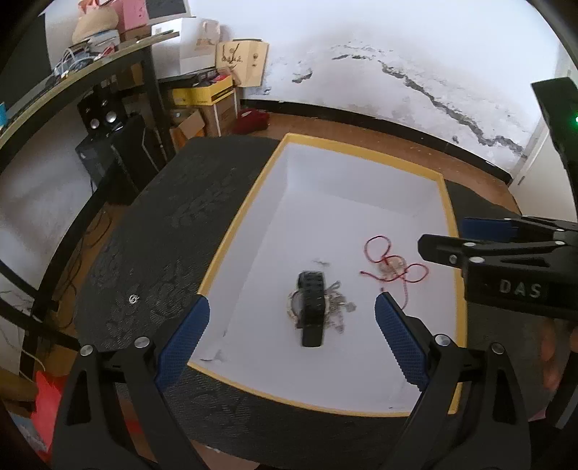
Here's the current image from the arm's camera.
* **the surface at (x=367, y=331) depth estimate (m):** 0.24
* **the surface at (x=430, y=68) to the surface at (x=270, y=208) depth separation (m):** 0.60
* **range the surface at (x=367, y=331) to the surface at (x=206, y=380) (m):** 0.20
* **the surface at (x=354, y=254) depth from viewpoint (m):** 0.31
* **farther from camera (the surface at (x=196, y=115) vs the surface at (x=206, y=380)):** surface at (x=196, y=115)
* **distance between the surface at (x=430, y=68) and the surface at (x=270, y=208) (m):** 1.52
* **the surface at (x=451, y=270) camera distance (m):** 0.20
